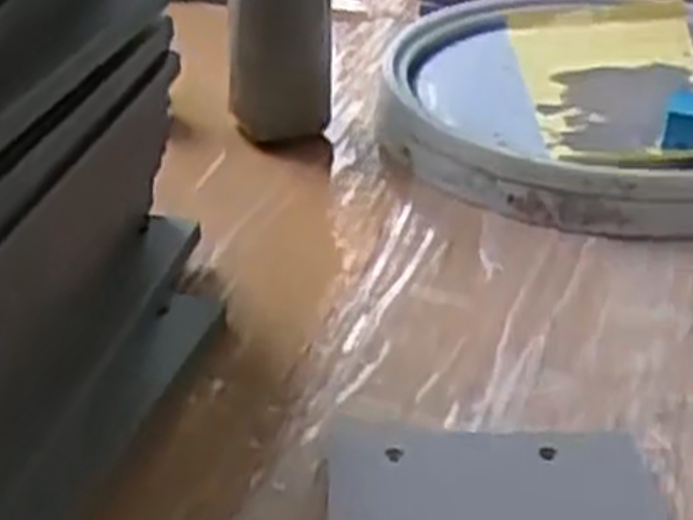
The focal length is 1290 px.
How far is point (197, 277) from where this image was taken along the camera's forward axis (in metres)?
0.70

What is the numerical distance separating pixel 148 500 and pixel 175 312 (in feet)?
0.41

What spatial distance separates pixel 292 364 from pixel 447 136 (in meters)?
0.23

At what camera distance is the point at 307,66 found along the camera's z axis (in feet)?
2.70

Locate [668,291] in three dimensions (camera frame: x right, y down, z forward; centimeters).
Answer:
(17.1, 1.6, 68.8)

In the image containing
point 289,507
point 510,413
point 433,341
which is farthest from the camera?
point 433,341

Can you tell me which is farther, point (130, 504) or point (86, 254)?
point (86, 254)

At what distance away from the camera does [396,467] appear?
53.4 centimetres

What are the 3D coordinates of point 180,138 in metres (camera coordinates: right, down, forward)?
(-0.107, -0.078, 0.826)

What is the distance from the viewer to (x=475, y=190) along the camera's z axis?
750mm

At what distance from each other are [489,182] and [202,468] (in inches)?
10.69

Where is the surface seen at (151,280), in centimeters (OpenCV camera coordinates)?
(-10.4, 1.1, 68.5)

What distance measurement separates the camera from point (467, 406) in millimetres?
591

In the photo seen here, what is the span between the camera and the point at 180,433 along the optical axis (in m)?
0.58

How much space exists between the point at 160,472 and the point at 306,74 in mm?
342

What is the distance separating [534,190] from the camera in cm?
73.6

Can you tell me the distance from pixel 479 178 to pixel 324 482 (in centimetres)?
26.7

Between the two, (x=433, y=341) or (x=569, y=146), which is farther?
(x=569, y=146)

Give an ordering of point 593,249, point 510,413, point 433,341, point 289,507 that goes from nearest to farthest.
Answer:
point 289,507, point 510,413, point 433,341, point 593,249

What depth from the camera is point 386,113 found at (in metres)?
0.80

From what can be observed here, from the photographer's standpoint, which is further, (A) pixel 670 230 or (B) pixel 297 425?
(A) pixel 670 230

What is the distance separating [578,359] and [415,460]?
0.13 meters

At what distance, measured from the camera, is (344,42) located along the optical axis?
1117 mm
